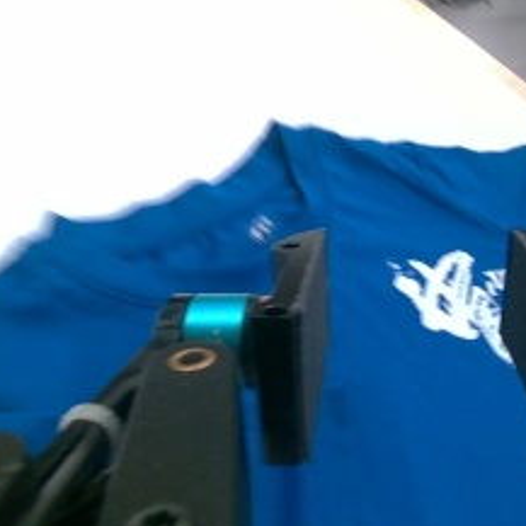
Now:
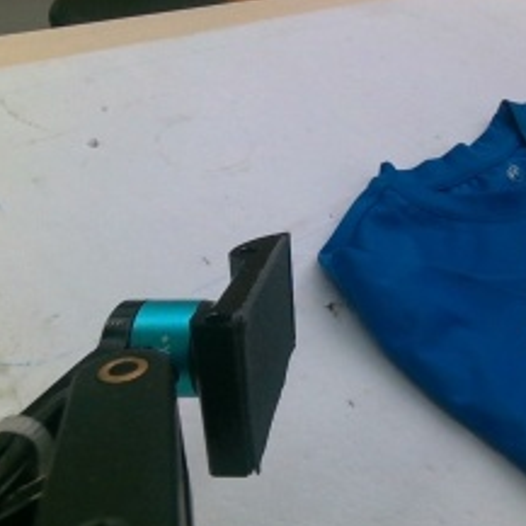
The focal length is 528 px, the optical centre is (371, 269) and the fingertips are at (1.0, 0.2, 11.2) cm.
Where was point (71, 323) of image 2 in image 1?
out of view
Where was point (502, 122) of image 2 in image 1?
[270, 150]
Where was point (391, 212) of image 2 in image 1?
[40, 299]
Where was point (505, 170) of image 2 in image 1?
[247, 227]
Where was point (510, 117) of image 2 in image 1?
[279, 145]
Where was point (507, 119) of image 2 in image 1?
[276, 148]
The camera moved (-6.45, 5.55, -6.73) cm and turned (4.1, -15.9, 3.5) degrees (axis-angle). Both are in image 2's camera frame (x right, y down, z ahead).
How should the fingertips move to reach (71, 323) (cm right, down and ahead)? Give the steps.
Match in image 1: out of view, so can't triangulate
Estimated depth ~ 19.2 cm
Right of the camera = (x - centre x) * depth / focal length = (71 - 371) * 19.2 / 528 = -10.9 cm
Down from the camera = (y - centre y) * depth / focal length = (323 - 269) * 19.2 / 528 = 2.0 cm
From the fingertips = (right, down, depth) - fingertips = (-10.9, 2.0, 19.2) - (1.0, 0.2, 11.2) = (-11.9, 1.8, 8.0) cm
Between the fingers? no
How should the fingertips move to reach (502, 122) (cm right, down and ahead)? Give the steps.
Match in image 1: (270, 150)
Lens distortion: small
With the camera's turn undone = (270, 150) rotated by (-4.1, 15.9, -3.5) degrees = (412, 193)
Parallax in x = 412 - 502 = -90 px
Pixels from centre = 412 - 371 = 41 px
Depth = (focal length * move right - pixels from centre * move ahead) / parallax = (528 * (-6.45) - 41 * (-6.73)) / (-90) = (-3405.6 - (-275.93)) / (-90) = -3129.67 / (-90) = 34.8 cm
Right of the camera = (x - centre x) * depth / focal length = (502 - 371) * 34.8 / 528 = 8.6 cm
Down from the camera = (y - centre y) * depth / focal length = (122 - 269) * 34.8 / 528 = -9.7 cm
From the fingertips = (right, down, depth) - fingertips = (8.6, -9.7, 34.8) - (1.0, 0.2, 11.2) = (7.6, -9.9, 23.6) cm
Between the fingers? no
